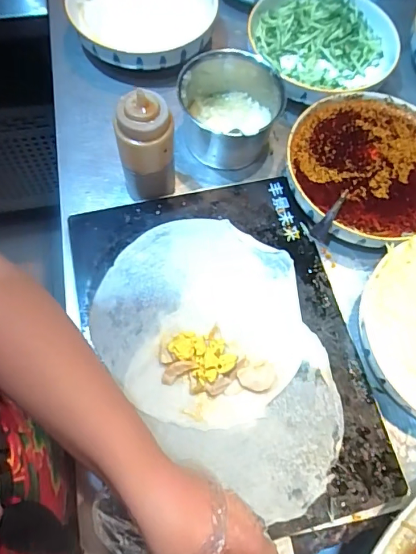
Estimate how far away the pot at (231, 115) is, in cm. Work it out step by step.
Edges: (230, 49), (230, 171)
True size: about 17.3 cm
Apparent size = 171 - 49 = 122 px
Focal length: about 460 px
Depth = focal length * true size / apparent size = 460 * 17.3 / 122 = 65.2 cm
